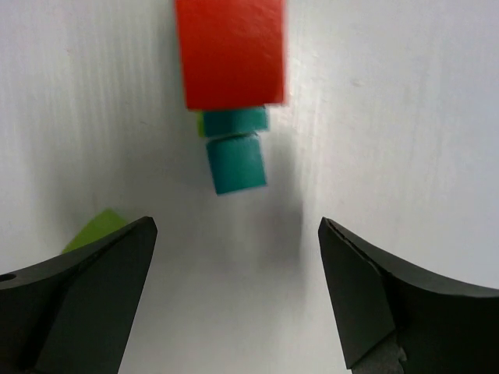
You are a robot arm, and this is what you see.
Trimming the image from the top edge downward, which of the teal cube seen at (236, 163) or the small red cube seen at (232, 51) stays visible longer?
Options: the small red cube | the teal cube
the teal cube
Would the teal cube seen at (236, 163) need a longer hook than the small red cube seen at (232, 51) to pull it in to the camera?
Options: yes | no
yes
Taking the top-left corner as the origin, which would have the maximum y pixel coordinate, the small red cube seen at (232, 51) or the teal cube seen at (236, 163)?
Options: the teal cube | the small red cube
the teal cube
